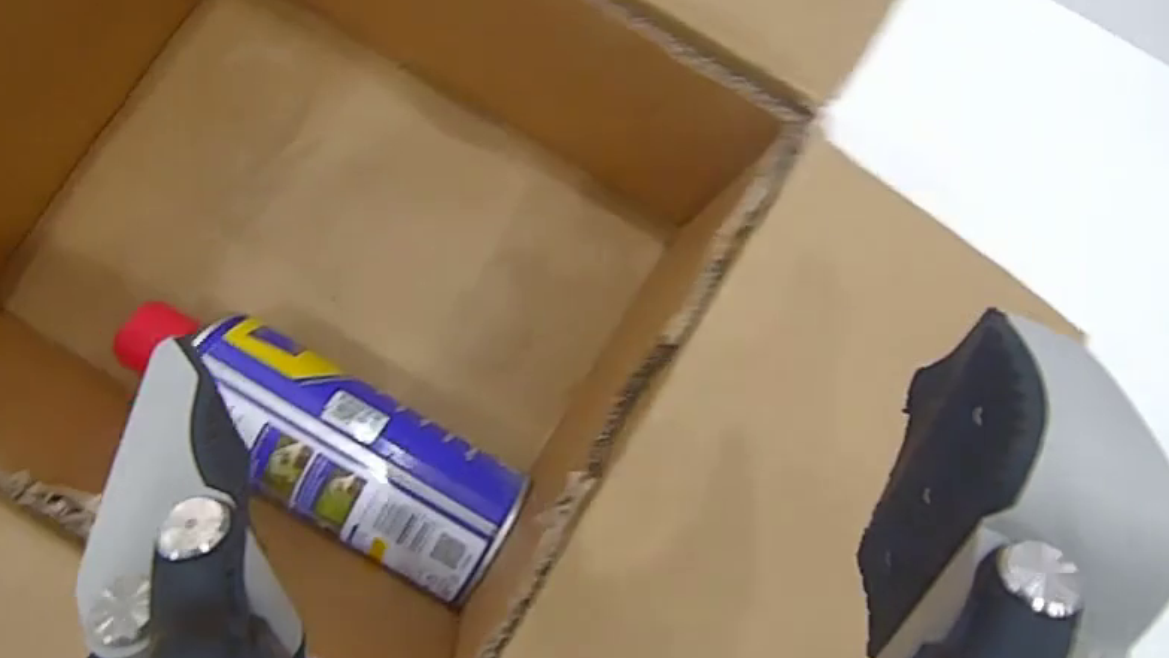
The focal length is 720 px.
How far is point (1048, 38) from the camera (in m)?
0.42
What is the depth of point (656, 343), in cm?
23.7
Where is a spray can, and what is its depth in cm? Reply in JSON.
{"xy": [354, 463], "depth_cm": 30.0}
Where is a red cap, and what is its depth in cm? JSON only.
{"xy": [167, 315], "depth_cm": 32.9}
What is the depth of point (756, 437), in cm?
22.7
